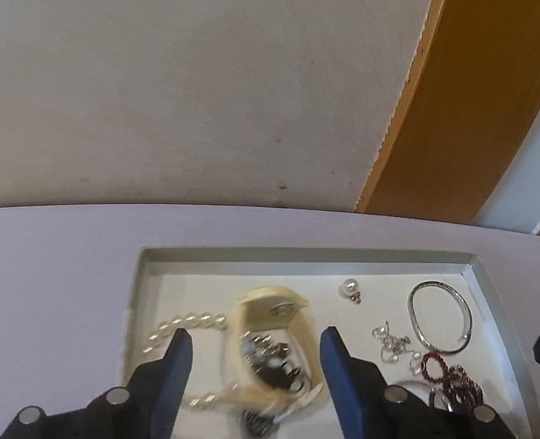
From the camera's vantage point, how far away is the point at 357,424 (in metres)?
0.07

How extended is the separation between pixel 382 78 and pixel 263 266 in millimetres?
181

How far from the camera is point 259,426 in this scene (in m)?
0.15

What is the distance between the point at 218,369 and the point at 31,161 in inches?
10.17

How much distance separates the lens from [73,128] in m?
0.22

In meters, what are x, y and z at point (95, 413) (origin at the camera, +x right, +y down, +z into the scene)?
(-0.045, 0.048, 0.059)

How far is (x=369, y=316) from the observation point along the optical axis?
221 millimetres

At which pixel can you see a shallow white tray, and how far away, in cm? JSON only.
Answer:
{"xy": [309, 256], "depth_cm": 23.0}

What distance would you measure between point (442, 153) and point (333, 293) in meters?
0.17

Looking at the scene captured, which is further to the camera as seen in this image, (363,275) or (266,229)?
(266,229)

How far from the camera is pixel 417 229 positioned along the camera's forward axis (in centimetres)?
31.1

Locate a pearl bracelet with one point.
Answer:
[187,322]

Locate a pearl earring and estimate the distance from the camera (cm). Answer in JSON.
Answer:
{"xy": [350, 289], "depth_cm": 22.9}

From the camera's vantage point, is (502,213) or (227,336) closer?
(227,336)

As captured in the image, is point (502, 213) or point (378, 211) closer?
point (378, 211)

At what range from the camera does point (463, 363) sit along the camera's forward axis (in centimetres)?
20.0

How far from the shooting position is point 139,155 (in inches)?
10.11

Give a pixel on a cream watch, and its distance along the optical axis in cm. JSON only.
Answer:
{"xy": [271, 302], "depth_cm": 17.9}

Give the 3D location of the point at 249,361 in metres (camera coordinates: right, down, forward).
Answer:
(-0.011, 0.081, 0.167)

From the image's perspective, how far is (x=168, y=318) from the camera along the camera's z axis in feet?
0.64

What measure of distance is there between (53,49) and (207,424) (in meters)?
0.29
